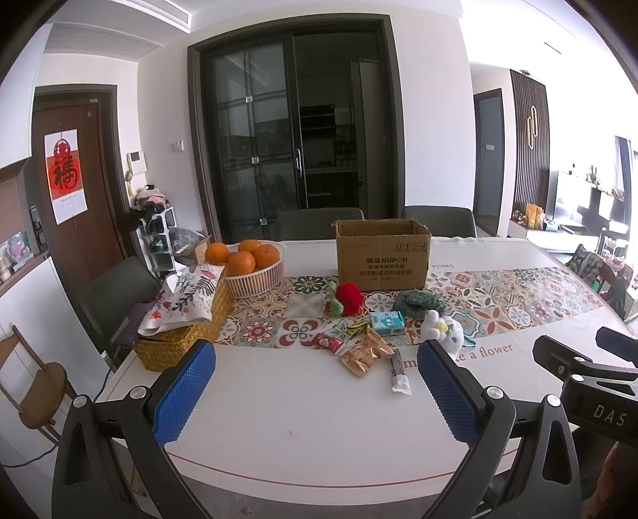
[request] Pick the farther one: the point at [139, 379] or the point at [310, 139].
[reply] the point at [310, 139]
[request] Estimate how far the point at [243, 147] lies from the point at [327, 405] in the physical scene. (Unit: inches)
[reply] 73.9 inches
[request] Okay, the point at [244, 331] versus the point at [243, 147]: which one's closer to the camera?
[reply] the point at [244, 331]
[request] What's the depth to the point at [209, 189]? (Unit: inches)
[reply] 70.2 inches
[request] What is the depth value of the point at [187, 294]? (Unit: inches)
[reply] 15.6 inches
